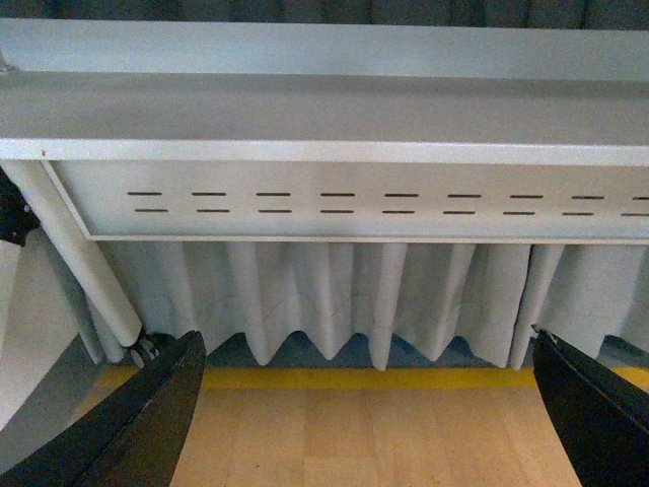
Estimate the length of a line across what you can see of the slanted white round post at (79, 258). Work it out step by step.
Actual size ≈ 4.8 cm
Edge pixels: (68, 266), (97, 247)
Apparent size = sqrt((97 - 68)^2 + (266 - 247)^2) = 35 px
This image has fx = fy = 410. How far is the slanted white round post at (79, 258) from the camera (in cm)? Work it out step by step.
Distance from the camera = focal length * actual size / apparent size = 410 * 4.8 / 35 = 56.2 cm
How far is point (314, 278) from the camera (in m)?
0.741
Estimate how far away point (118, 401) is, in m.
0.073
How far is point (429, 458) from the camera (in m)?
0.681
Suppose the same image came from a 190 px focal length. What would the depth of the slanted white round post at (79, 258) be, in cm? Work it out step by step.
Distance from the camera = focal length * actual size / apparent size = 190 * 4.8 / 35 = 26.1 cm
